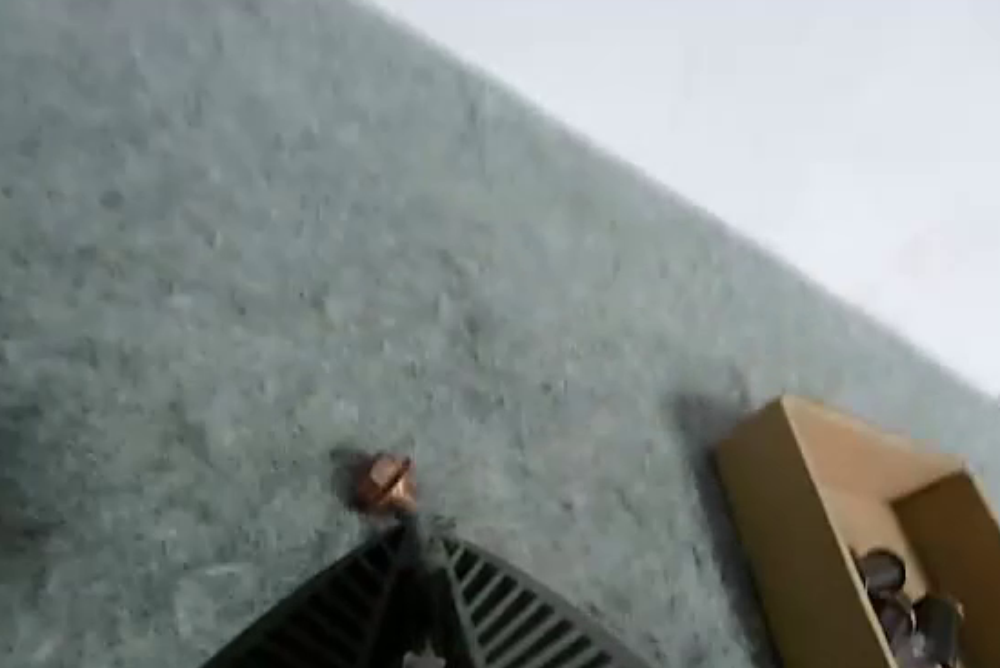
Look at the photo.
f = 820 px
1. Give the 3D distance separating the cardboard box @ column 795, row 479 and the copper-coloured bolt @ column 388, row 488. Tell me briefly.
About 171 mm apart.
2. Could you tell me the width of the copper-coloured bolt @ column 388, row 488? Tell me briefly.
About 16 mm across.
3. How far away from the viewer does the copper-coloured bolt @ column 388, row 488 sit? Tell me briefly.
Close to 221 mm.
4. Give the depth of the cardboard box relative to the camera. Tell me briefly.
The depth is 312 mm.
